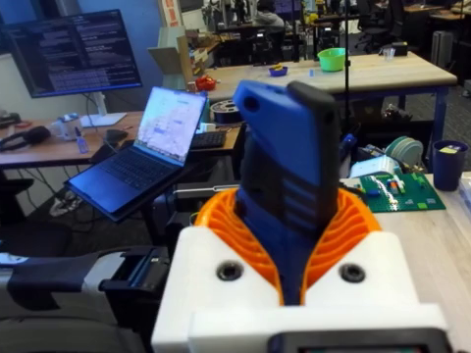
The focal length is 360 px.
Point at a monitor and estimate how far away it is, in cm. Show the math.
Location: (78, 51)
Edge pixels: (15, 60), (131, 47)
Size in pixels = sqrt((131 - 15)**2 + (60 - 47)**2) = 117 px
Physical size ~ 58.5 cm
Depth = focal length * physical size / size in pixels = 360 * 58.5 / 117 = 180.0 cm
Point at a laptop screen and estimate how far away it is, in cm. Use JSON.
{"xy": [169, 122], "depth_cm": 112.0}
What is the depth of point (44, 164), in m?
1.52
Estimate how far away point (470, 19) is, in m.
4.33
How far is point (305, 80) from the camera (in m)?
2.28
